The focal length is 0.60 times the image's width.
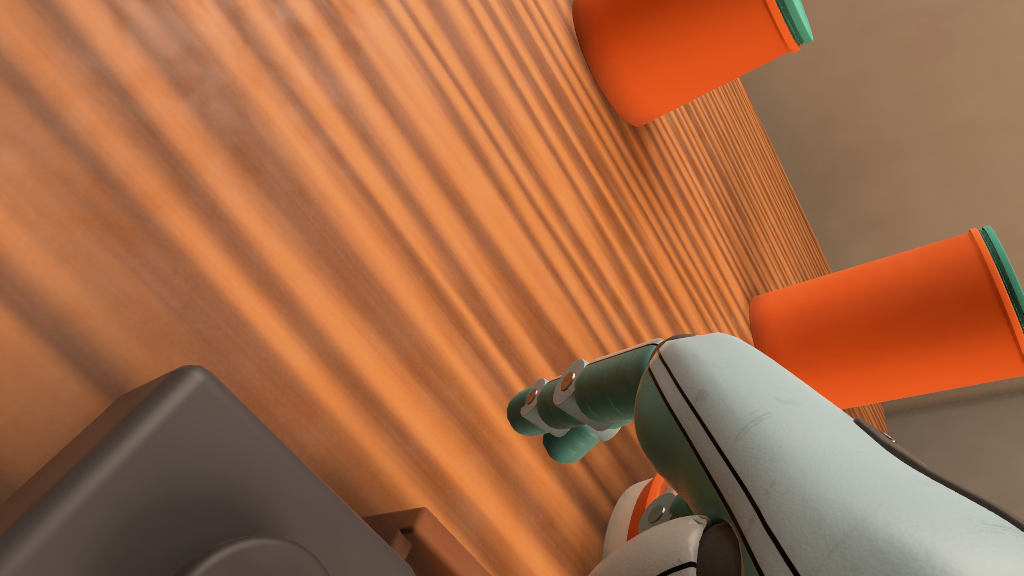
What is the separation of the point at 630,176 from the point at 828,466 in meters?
0.806

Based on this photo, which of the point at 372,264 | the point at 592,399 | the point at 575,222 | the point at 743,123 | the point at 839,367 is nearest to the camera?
the point at 592,399

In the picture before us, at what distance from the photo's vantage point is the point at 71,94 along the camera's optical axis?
296 mm

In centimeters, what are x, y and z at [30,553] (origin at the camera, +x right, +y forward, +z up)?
(-14.1, 18.2, -7.8)

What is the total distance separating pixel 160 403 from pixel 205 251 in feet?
0.402

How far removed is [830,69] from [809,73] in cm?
6.0

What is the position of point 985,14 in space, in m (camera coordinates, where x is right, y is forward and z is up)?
(1.353, 1.775, 0.782)

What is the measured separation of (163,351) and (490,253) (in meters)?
0.287

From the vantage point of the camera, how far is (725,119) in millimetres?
1506

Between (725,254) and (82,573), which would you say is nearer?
(82,573)

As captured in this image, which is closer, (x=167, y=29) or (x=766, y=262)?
(x=167, y=29)

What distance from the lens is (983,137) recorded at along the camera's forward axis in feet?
6.423

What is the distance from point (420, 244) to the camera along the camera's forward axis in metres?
0.464

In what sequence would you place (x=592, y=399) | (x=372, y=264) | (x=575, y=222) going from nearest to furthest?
(x=592, y=399)
(x=372, y=264)
(x=575, y=222)

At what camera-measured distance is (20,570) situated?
7.02 inches

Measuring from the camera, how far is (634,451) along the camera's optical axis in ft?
2.056

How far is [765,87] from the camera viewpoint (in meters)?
2.068

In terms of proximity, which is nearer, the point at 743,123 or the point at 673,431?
the point at 673,431

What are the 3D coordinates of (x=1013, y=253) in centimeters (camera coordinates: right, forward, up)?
(172.4, 213.5, 11.9)

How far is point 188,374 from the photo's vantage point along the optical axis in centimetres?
23.6

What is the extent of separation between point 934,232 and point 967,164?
10.25 inches

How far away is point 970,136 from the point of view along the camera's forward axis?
1.967 meters

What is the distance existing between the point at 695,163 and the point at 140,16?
3.243 ft
